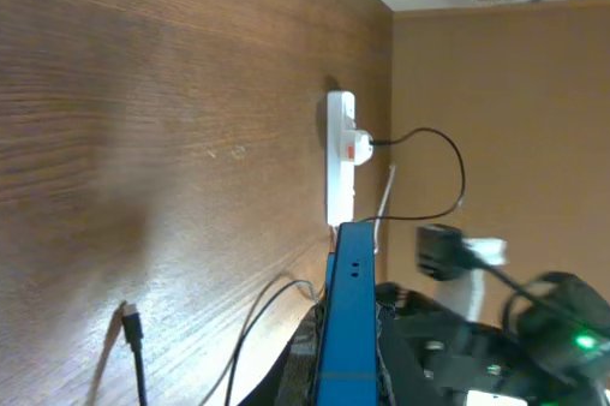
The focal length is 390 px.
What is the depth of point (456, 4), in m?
0.823
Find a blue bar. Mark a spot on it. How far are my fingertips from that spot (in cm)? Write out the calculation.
Where the fingertips would meet: pixel (353, 328), depth ≈ 9.5 cm
Blue bar: pixel (347, 377), depth ≈ 7.0 cm
Ahead = object depth - fingertip depth = 7.0 - 9.5 = -2.5 cm
Right of the fingertips ≈ -0.1 cm
Down from the fingertips ≈ 0.0 cm
Straight-line distance = sqrt(ahead^2 + right^2 + down^2) = sqrt((-2.5)^2 + (-0.1)^2 + 0.0^2) = 2.5 cm
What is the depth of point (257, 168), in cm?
41.8
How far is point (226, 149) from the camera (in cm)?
36.4
